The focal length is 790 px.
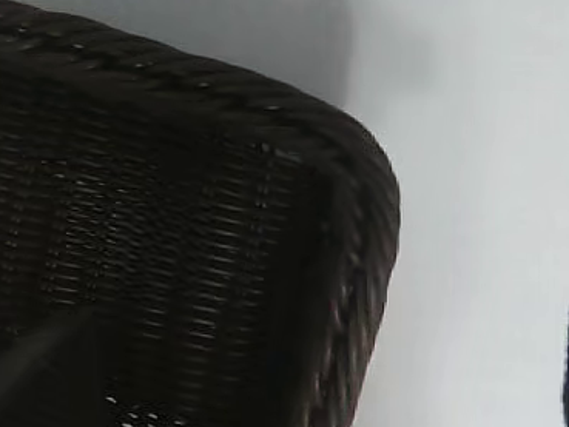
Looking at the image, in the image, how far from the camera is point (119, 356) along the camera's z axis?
35.5 cm

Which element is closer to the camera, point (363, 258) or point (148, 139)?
point (363, 258)

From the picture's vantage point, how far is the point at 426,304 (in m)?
0.316

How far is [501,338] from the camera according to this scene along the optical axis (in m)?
0.309

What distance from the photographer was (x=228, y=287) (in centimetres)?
34.2

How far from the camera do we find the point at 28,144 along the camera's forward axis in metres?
0.363

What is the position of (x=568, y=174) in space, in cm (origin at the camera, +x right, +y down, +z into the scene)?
(10.7, -1.5, 29.8)

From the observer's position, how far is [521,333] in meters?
0.307

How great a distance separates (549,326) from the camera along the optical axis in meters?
0.304

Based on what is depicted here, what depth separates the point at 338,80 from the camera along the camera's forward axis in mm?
320

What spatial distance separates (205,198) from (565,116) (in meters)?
0.150

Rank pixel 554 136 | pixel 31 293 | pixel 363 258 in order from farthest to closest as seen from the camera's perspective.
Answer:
pixel 31 293
pixel 554 136
pixel 363 258

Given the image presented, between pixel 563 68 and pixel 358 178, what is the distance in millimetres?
126

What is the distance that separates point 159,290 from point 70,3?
0.131 m

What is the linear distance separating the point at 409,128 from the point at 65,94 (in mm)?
154

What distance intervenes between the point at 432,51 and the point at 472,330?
0.363 ft

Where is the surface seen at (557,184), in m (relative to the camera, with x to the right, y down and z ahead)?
(0.104, -0.011, 0.299)

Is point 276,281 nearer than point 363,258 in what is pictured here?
No

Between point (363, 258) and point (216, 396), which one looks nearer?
point (363, 258)

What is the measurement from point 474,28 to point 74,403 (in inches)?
9.34

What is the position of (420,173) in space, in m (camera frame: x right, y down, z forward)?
(0.054, -0.016, 0.313)

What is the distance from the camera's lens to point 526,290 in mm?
305

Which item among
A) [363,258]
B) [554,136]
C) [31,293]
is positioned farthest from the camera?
[31,293]
